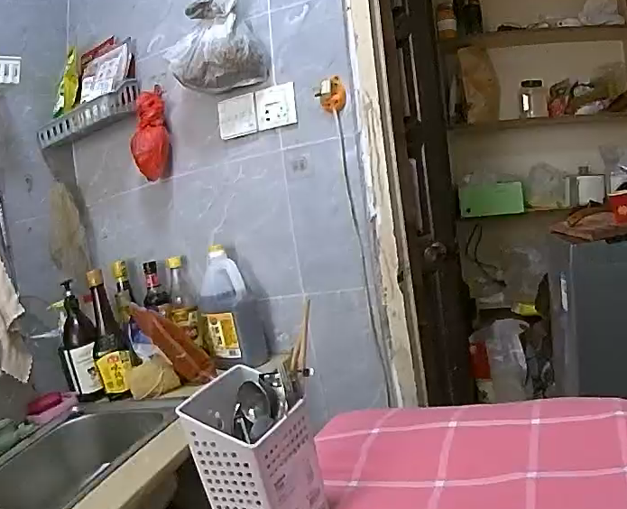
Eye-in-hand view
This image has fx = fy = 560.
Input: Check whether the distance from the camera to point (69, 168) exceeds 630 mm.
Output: yes
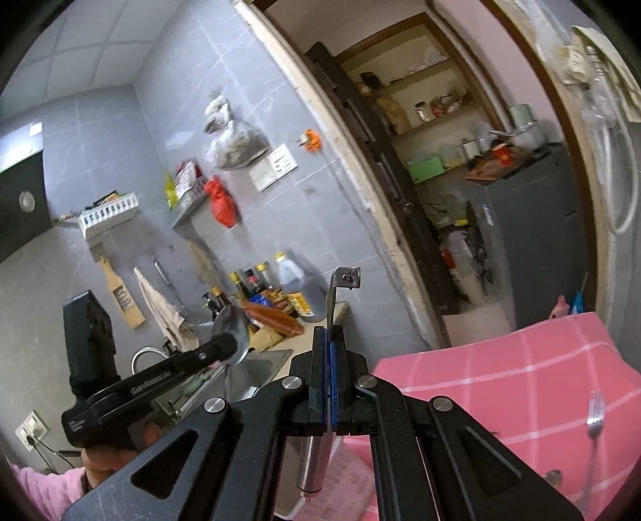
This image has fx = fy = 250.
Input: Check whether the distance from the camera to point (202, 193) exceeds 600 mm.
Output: yes
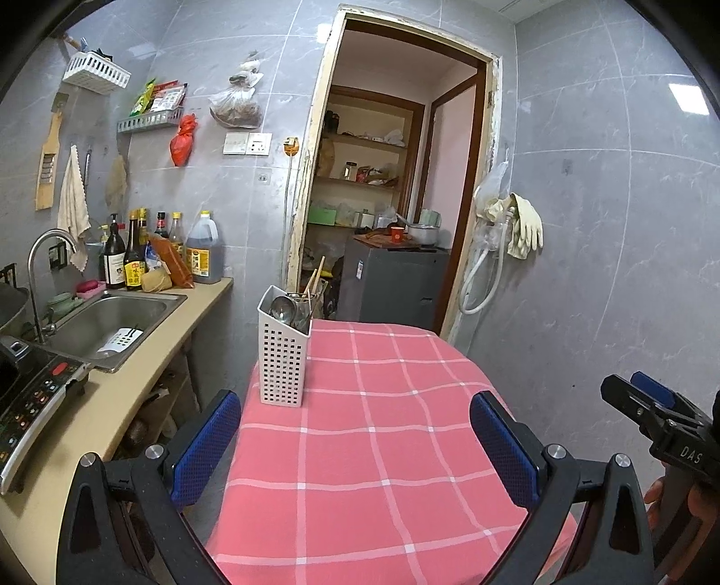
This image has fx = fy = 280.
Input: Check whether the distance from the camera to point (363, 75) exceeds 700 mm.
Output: yes
